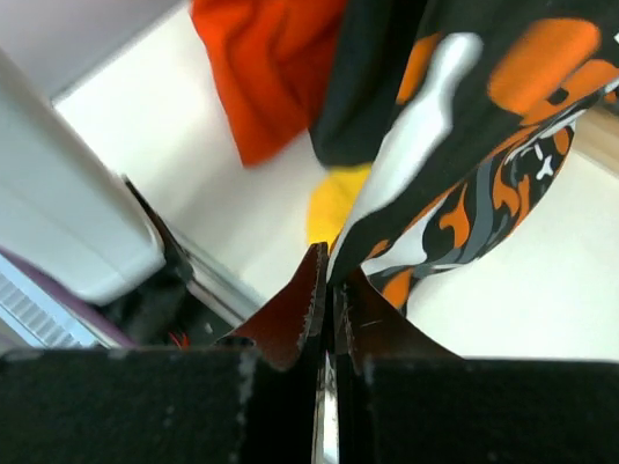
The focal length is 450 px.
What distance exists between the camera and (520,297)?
0.438m

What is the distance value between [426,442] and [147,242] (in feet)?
0.767

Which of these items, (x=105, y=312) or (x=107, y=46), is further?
(x=107, y=46)

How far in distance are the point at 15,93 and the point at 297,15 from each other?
1.317ft

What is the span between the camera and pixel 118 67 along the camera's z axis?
1.869 feet

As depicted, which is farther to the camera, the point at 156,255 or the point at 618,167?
the point at 618,167

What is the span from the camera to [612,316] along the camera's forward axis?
0.428 metres

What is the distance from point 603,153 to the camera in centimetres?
48.6

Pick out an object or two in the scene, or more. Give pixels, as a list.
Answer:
- black-white-orange patterned shorts [499,105]

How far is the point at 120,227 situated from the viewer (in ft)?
0.735

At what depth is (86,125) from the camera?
1.729 feet

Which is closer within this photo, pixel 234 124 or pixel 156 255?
pixel 156 255

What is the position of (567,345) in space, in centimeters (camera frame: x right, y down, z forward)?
(24.0, 10.5, 41.5)

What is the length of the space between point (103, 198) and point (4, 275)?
313 millimetres

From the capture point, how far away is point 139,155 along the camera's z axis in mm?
512

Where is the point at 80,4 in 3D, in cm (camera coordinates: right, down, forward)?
(-23.9, -23.8, 50.0)

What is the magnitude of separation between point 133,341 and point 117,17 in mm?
413

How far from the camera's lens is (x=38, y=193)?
6.87 inches
